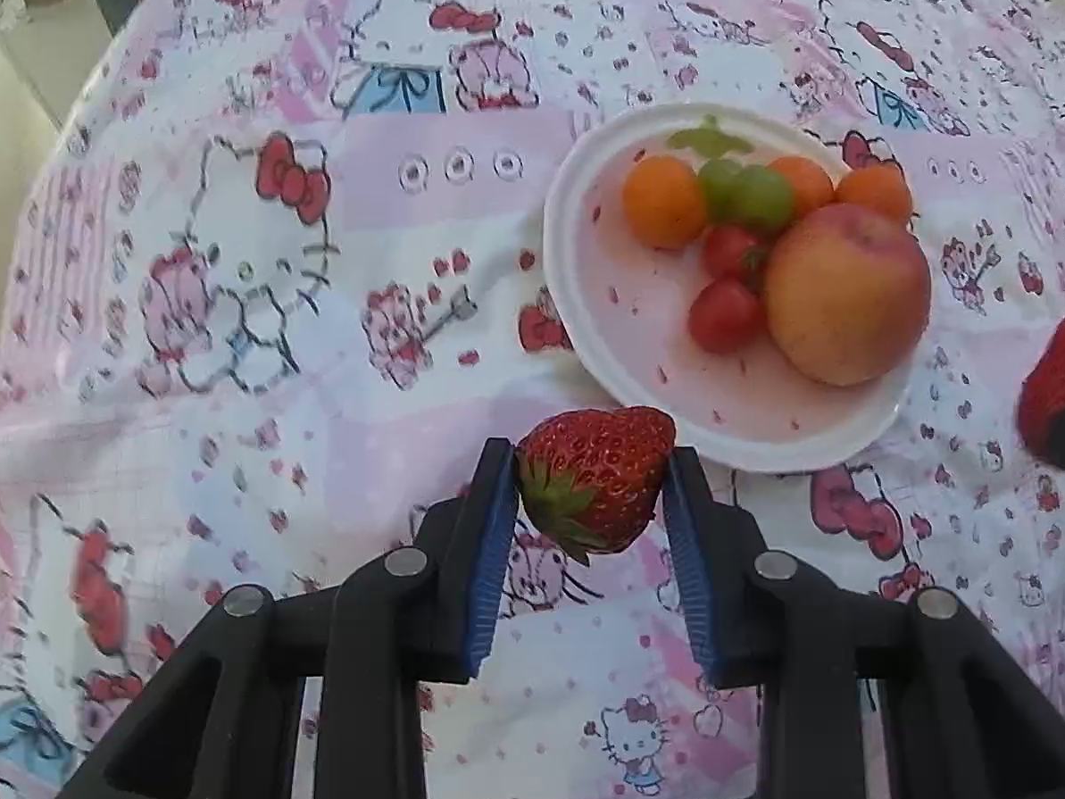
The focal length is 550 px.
To grasp the strawberry @ (592,467), the gripper must open about 1 inch.
The estimated distance from the pink patterned cloth @ (279,306) to the strawberry @ (592,467) is 7 inches.
From the viewpoint of this photo, the pink patterned cloth @ (279,306) is 8 inches away.
Looking through the camera, the strawberry @ (592,467) is about 4 inches away.
